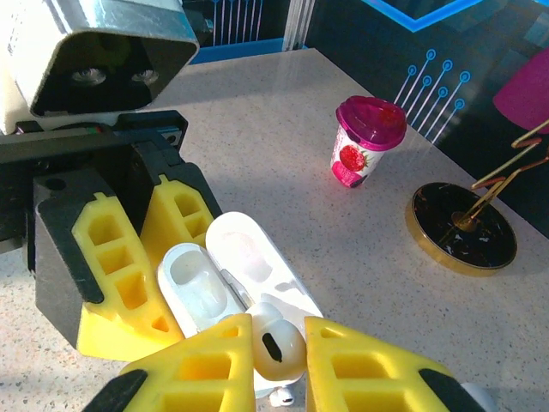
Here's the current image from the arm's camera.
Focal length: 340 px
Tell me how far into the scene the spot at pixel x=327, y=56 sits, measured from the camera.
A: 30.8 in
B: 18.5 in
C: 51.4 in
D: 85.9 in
A
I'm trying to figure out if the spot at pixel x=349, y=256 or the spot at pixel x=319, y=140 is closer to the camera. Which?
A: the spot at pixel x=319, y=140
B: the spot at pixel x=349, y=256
B
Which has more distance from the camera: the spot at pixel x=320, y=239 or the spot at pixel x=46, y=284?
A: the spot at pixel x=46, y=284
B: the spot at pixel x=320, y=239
B
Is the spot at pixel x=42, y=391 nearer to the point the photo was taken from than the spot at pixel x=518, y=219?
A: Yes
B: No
A
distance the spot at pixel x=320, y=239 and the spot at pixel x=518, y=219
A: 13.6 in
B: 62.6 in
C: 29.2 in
A
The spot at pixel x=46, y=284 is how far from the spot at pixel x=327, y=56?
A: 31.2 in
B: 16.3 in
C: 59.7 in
A
